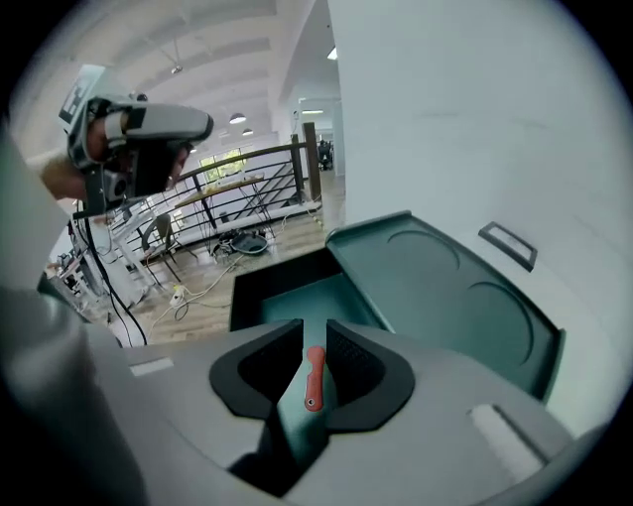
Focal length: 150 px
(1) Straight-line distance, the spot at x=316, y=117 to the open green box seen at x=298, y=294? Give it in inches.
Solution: 204.0in
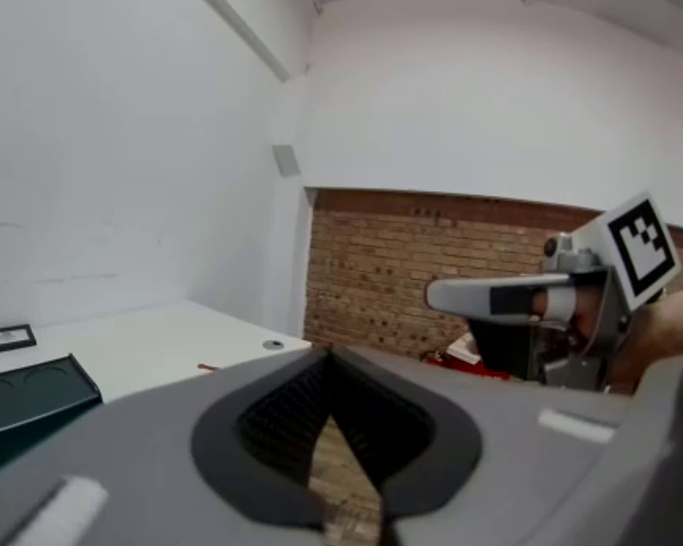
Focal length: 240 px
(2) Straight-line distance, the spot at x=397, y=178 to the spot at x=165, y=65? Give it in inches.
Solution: 50.4in
